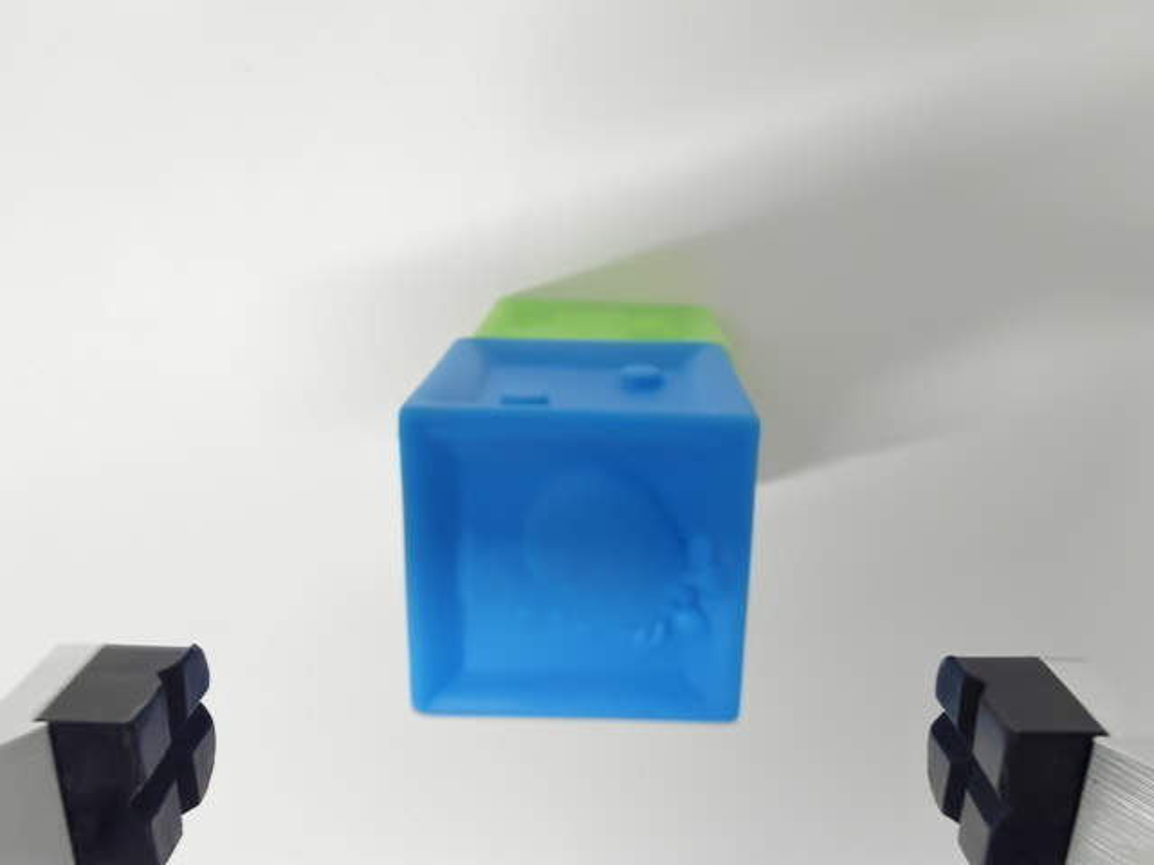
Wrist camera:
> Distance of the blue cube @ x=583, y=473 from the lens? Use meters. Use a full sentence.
Looking through the camera, the blue cube @ x=583, y=473 is about 0.138 meters away.
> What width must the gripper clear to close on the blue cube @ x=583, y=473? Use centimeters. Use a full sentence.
Measured across, the blue cube @ x=583, y=473 comes to 5.3 centimeters.
